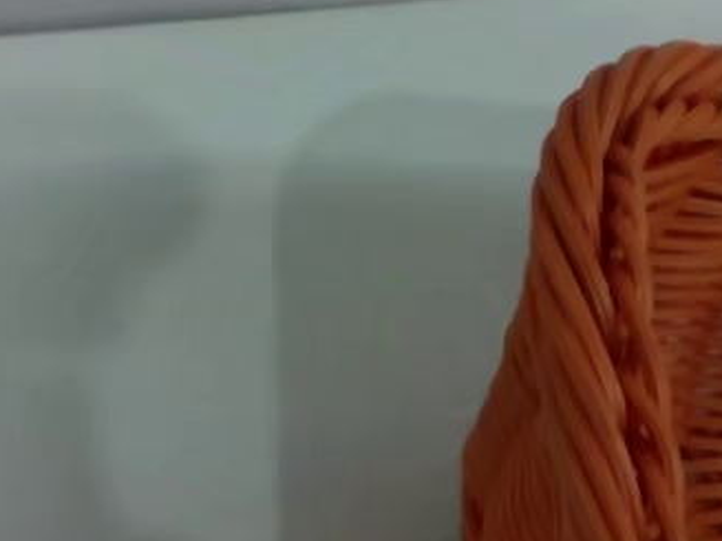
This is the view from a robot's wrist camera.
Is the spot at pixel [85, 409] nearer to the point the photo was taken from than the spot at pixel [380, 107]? yep
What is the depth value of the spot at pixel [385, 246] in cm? approximately 29.6 centimetres
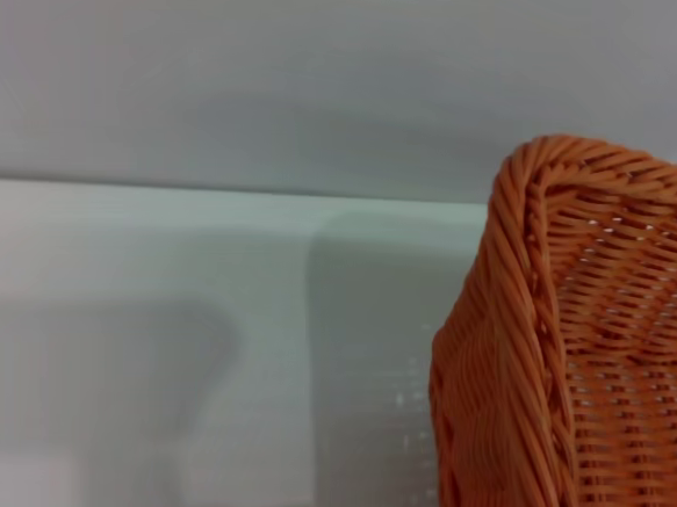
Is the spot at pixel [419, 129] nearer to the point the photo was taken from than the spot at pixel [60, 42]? nope
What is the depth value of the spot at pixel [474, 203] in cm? approximately 37.0 centimetres
